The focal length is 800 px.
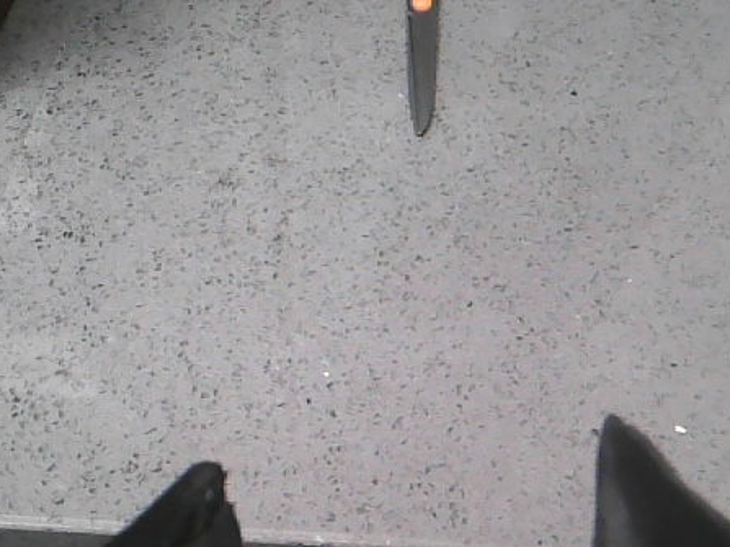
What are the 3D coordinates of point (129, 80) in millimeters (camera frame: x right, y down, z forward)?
(-103, -84, 363)

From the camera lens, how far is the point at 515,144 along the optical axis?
14.11 inches

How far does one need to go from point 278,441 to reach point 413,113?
16.4 centimetres

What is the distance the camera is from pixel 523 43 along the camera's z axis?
0.395 meters

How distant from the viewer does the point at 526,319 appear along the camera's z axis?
309mm

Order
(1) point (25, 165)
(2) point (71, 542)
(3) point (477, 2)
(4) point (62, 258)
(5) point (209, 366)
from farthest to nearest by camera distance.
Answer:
1. (3) point (477, 2)
2. (1) point (25, 165)
3. (4) point (62, 258)
4. (5) point (209, 366)
5. (2) point (71, 542)

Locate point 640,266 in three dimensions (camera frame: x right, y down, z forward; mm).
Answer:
(113, -3, 326)

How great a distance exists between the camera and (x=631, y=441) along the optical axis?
0.346 ft

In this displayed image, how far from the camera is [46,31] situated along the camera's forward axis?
1.232ft

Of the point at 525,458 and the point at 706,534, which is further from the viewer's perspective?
the point at 525,458

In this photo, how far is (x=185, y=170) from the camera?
1.112 feet

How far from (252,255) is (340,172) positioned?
0.056 metres

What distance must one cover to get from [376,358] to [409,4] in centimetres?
19.3

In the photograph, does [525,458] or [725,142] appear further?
[725,142]

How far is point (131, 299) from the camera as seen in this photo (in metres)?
0.305

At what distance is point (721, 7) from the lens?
419mm

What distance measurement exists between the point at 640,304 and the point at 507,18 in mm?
169

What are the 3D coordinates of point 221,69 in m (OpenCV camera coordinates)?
(-0.065, -0.092, 0.372)

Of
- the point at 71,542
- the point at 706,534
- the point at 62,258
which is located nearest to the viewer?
the point at 706,534

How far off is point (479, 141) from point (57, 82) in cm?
18.5

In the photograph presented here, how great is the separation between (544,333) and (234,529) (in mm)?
213

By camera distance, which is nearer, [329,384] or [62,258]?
[329,384]

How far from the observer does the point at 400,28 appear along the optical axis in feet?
1.296
